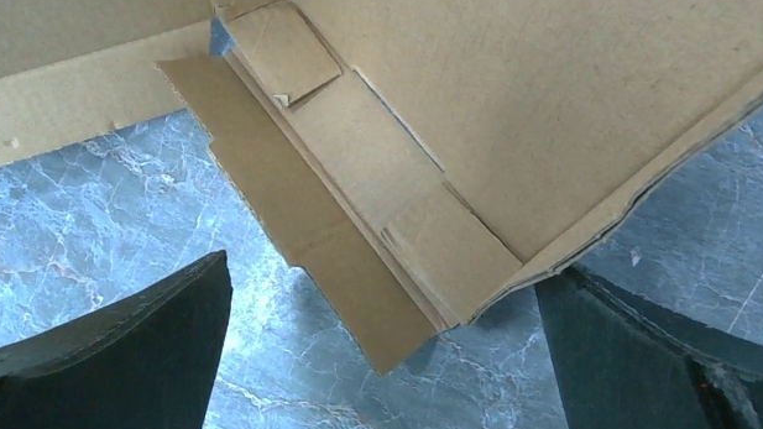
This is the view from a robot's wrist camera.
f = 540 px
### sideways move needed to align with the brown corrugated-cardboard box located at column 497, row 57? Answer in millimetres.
25 mm to the right

